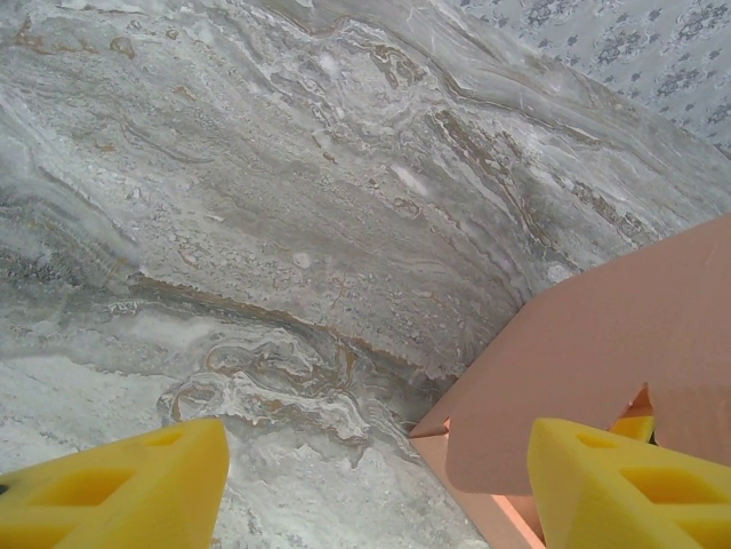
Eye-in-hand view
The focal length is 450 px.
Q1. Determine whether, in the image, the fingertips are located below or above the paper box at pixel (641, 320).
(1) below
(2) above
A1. (1)

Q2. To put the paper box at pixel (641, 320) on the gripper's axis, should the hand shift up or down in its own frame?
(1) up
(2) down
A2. (2)

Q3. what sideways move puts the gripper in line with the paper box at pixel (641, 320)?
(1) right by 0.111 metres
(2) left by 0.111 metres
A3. (1)

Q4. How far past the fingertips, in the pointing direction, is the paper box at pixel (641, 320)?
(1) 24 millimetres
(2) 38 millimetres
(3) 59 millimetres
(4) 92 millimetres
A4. (4)

